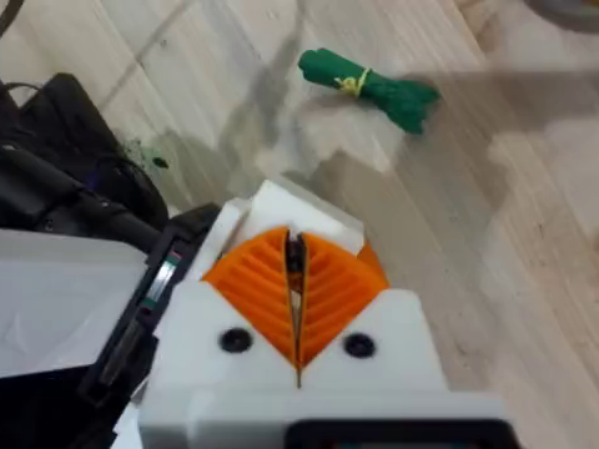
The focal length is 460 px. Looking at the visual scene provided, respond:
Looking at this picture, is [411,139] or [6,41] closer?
[411,139]

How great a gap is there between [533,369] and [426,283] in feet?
0.354

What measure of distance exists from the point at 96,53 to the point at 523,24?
1.106ft

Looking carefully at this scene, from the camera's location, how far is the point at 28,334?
0.184m

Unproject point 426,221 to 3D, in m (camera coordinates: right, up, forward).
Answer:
(0.099, 0.003, 0.359)

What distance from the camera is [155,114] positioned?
39.1cm

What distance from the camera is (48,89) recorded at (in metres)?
0.396

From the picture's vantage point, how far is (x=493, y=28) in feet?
1.032

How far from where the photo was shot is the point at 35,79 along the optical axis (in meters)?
0.410

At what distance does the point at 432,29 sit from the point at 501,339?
24.4cm

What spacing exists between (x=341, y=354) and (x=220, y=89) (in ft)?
0.996

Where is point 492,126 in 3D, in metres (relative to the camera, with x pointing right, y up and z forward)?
(0.138, 0.071, 0.331)

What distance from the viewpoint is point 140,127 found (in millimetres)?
398

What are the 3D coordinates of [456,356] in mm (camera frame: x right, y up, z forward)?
(129, -109, 382)

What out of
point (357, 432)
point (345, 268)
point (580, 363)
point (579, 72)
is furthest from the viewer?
point (580, 363)

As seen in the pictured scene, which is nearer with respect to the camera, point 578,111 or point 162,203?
point 578,111

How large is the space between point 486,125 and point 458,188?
0.163 feet

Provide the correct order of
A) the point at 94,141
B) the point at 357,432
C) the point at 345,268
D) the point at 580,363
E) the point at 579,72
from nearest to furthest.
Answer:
the point at 357,432 → the point at 345,268 → the point at 579,72 → the point at 580,363 → the point at 94,141

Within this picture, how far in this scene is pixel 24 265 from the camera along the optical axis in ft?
0.556

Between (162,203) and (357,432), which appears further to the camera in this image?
(162,203)

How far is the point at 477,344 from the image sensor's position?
0.375 m

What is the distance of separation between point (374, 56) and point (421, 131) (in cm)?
6.5

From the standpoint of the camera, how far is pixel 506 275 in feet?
1.166
